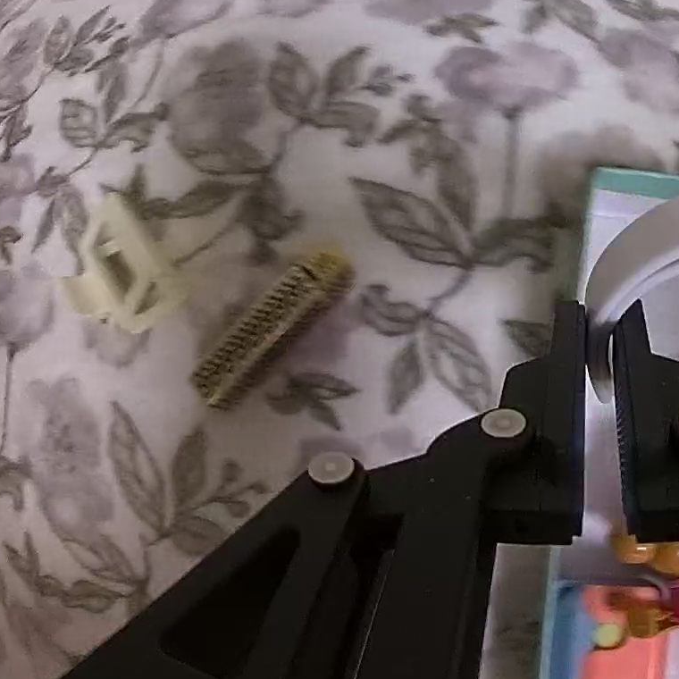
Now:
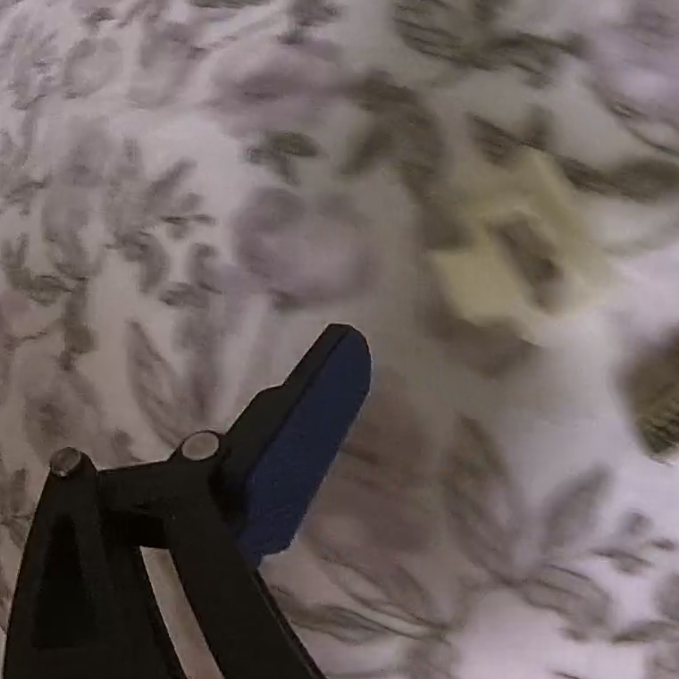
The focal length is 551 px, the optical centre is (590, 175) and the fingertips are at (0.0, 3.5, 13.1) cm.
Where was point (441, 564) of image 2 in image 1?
[126, 527]
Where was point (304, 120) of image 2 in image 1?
[13, 215]
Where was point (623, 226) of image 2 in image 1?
[192, 239]
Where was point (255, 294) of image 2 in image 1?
out of view
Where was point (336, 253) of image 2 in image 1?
[35, 305]
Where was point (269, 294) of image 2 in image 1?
[4, 346]
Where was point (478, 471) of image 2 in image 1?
[128, 444]
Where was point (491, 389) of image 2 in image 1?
[124, 378]
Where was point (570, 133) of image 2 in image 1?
[157, 179]
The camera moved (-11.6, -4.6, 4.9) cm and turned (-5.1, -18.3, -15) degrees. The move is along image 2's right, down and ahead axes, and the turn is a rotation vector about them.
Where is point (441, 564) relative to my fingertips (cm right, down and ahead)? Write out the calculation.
Match in image 1: (126, 527)
Lens distortion: noticeable, but triangulation still works here
Corrected for the turn = (126, 527) rotated by (5.1, 18.3, 15) degrees = (330, 323)
Parallax in y = 323 - 564 = -241 px
Pixels from centre = 323 - 175 = 148 px
Depth = (focal length · move down - pixels from centre · move ahead) / parallax = (551 · (-4.6) - 148 · 4.9) / (-241) = (-2534.6 - 725.2) / (-241) = -3259.8 / (-241) = 13.5 cm
Right of the camera ≈ -4.6 cm
Down from the camera ≈ 12.0 cm
Offset = (right, down, depth) - fingertips = (-4.6, 12.0, 13.5) - (0.0, 3.5, 13.1) = (-4.6, 8.5, 0.4) cm
Between the fingers? no
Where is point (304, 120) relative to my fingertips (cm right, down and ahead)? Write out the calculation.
Match in image 1: (13, 215)
Lens distortion: too large to triangulate
Estimated depth ≈ 20.2 cm
Right of the camera ≈ -11.7 cm
Down from the camera ≈ -2.3 cm
Offset = (right, down, depth) - fingertips = (-11.7, -2.3, 20.2) - (0.0, 3.5, 13.1) = (-11.7, -5.8, 7.1) cm
Between the fingers? no
